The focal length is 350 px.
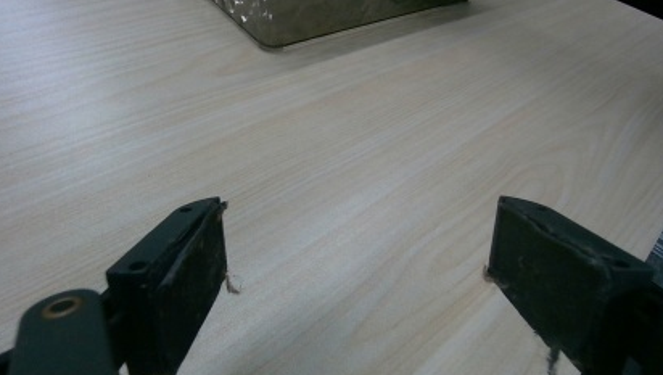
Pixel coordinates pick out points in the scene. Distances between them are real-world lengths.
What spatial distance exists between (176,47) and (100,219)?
0.460 feet

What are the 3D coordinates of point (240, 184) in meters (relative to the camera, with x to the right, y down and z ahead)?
(-0.045, -0.002, 0.173)

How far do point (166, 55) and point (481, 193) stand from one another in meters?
0.216

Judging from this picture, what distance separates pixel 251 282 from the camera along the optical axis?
0.469ft

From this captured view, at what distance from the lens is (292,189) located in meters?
0.176

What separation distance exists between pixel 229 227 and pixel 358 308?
2.63 inches

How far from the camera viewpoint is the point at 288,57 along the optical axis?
0.821 feet

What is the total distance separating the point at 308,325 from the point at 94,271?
86 millimetres

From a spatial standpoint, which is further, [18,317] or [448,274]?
[448,274]

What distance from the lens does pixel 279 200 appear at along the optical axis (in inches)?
6.73

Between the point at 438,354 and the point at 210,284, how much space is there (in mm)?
97

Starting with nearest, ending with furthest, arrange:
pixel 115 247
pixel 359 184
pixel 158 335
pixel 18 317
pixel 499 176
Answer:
pixel 158 335 → pixel 18 317 → pixel 115 247 → pixel 359 184 → pixel 499 176

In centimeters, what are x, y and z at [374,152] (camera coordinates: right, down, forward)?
(2.5, -2.1, 20.3)

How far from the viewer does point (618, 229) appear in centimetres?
19.5

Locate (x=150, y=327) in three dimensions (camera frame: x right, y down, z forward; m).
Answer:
(-0.034, 0.026, 0.064)

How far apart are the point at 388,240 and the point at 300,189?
2.00 inches

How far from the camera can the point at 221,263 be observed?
0.321 feet

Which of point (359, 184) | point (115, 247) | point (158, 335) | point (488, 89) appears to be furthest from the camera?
point (488, 89)

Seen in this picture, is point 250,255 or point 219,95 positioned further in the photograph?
point 219,95

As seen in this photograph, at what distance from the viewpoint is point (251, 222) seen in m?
0.161

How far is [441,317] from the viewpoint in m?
0.146

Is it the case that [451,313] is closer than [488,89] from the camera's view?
Yes

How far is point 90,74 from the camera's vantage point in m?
0.206
